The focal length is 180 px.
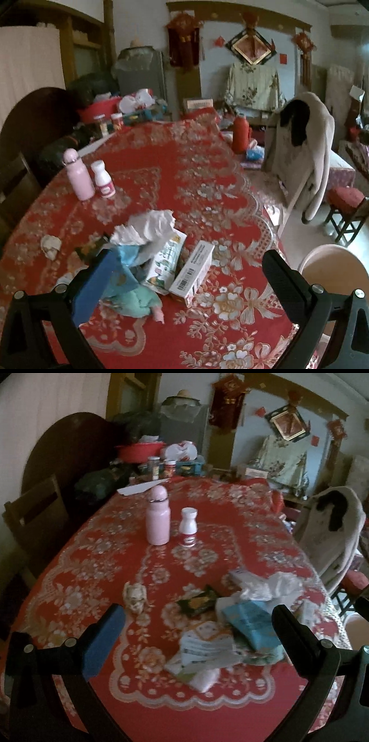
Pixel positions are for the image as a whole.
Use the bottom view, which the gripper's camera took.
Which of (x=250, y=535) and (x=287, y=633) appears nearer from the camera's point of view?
(x=287, y=633)

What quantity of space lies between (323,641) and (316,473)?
3.66m

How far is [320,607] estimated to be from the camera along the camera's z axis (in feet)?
1.13

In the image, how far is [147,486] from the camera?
2.919ft

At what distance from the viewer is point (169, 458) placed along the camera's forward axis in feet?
3.91

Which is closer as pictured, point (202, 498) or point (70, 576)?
point (70, 576)

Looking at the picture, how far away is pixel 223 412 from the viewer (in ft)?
6.31

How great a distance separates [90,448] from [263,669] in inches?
61.10

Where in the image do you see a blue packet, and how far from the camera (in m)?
(248, 618), 0.262 m

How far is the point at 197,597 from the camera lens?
33.7 centimetres

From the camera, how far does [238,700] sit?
0.659 ft

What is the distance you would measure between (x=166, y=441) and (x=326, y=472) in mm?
3014

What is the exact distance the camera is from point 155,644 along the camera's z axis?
0.28 m

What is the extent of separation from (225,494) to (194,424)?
4.548 feet

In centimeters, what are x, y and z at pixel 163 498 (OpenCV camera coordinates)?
(-5.5, -15.2, 43.2)

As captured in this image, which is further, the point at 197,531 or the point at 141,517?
the point at 141,517

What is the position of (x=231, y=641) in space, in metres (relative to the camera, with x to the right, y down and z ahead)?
(0.070, 0.129, 0.238)

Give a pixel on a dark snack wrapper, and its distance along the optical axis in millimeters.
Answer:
(198, 603), 330 millimeters

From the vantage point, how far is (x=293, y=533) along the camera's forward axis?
1131mm
